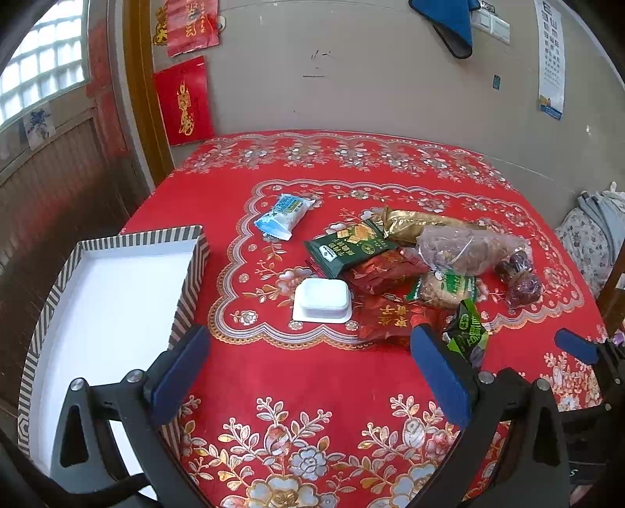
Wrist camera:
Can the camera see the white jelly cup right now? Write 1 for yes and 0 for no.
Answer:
1
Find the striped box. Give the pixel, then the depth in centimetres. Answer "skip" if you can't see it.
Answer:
[191, 276], 20.1 centimetres
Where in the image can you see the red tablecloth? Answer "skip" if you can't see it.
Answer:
[304, 375]
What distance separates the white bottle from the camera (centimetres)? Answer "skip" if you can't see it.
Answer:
skip
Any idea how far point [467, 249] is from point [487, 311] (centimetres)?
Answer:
7.9
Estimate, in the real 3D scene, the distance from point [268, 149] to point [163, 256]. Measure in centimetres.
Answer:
34.4
